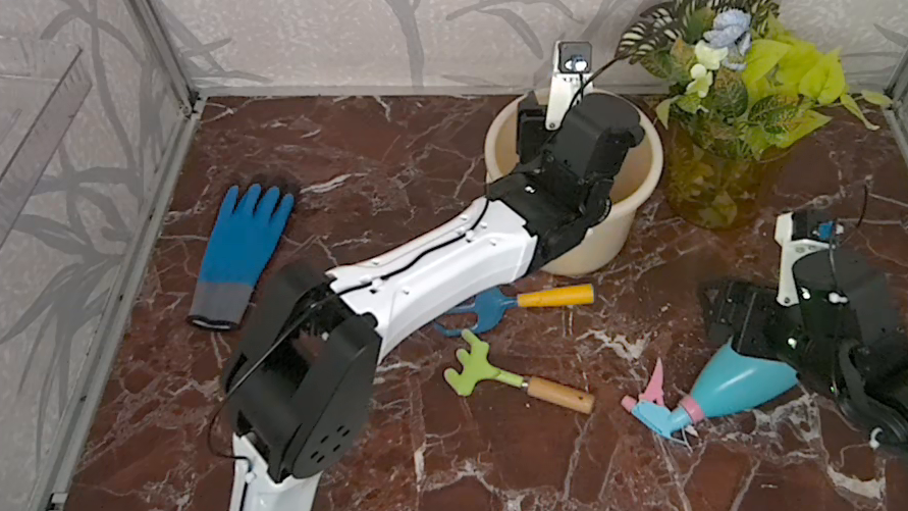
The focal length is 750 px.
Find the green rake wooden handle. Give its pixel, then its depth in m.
(476, 365), 0.929 m
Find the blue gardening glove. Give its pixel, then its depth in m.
(244, 235), 1.045 m
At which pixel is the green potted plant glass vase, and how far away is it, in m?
(741, 89), 0.938 m
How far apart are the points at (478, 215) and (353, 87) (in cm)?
72.2
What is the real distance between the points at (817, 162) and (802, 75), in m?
0.257
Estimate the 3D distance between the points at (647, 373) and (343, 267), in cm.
51.5
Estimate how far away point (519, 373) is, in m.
0.919
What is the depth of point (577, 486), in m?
0.842
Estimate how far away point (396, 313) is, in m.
0.523
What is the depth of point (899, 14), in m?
1.168
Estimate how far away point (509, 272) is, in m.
0.623
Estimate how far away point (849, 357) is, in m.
0.579
